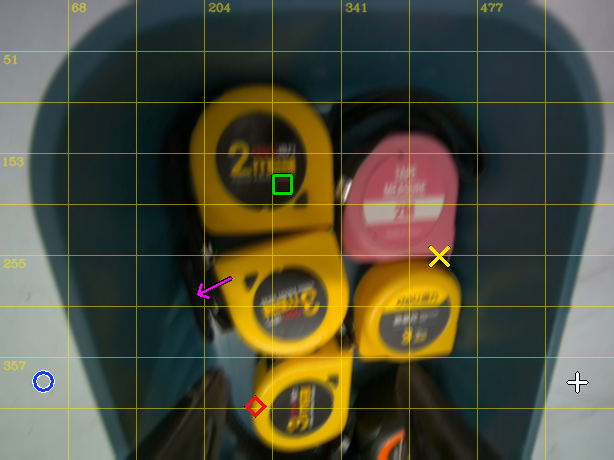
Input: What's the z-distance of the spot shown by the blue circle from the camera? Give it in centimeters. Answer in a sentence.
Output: That's 13.9cm.
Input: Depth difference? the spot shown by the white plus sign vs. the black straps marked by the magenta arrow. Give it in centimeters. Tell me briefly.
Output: 9.8cm.
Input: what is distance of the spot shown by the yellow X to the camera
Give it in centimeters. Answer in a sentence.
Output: The camera is 14.2cm from the spot shown by the yellow X.
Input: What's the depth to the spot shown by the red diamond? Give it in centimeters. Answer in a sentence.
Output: The spot shown by the red diamond sits about 12.9cm away.
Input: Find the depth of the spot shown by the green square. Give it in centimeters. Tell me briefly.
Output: Roughly 10.3cm.
